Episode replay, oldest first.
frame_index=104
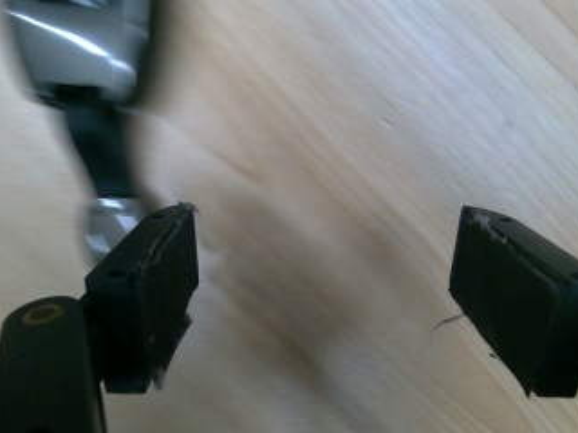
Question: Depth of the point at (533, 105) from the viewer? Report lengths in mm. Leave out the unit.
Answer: 116

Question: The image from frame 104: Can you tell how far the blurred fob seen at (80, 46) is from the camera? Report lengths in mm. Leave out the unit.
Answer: 99

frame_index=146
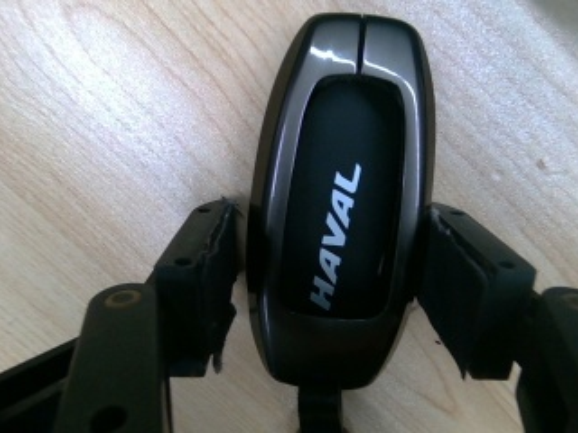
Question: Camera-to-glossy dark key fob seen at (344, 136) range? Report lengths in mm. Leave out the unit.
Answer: 76

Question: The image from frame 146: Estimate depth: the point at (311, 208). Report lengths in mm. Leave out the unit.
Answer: 79

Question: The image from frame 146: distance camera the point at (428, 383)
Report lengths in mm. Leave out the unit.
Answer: 119

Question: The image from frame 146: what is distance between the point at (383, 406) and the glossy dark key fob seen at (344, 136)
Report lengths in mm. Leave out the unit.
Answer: 89

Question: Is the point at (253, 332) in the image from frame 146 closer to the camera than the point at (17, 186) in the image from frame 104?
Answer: Yes

